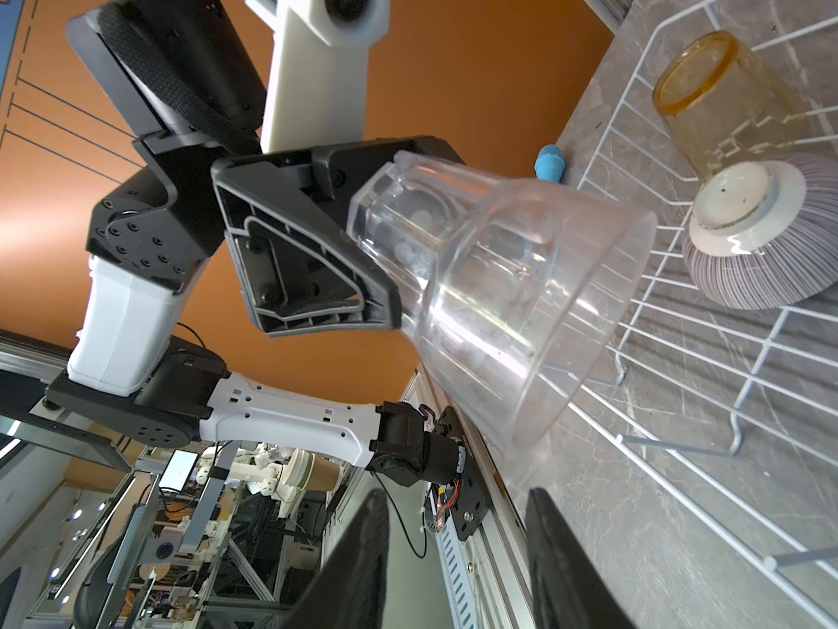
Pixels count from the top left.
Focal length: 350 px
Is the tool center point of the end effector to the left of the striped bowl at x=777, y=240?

Yes.

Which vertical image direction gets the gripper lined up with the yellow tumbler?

Up.

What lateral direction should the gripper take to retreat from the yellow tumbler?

Left.

